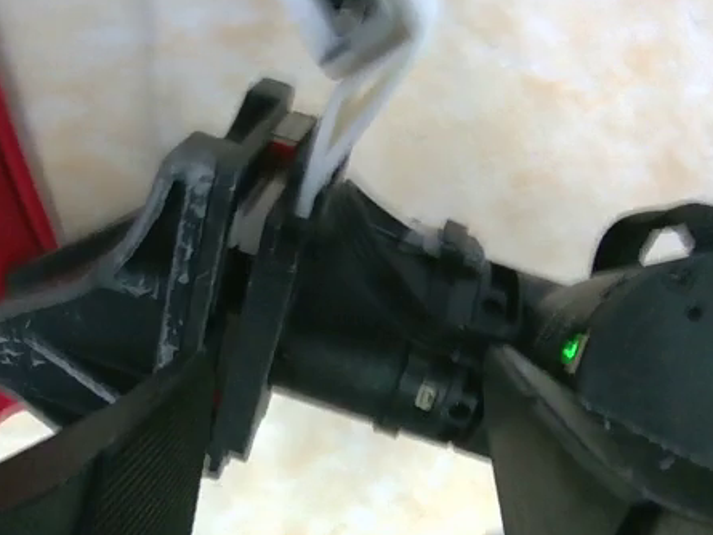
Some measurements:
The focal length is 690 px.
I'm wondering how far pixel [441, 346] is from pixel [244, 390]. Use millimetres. 52 mm
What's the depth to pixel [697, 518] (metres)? 0.061 m
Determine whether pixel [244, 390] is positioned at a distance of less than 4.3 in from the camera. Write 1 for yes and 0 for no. 0
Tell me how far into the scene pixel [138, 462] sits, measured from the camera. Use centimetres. 9.6 cm
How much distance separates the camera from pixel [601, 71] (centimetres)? 38.9 cm
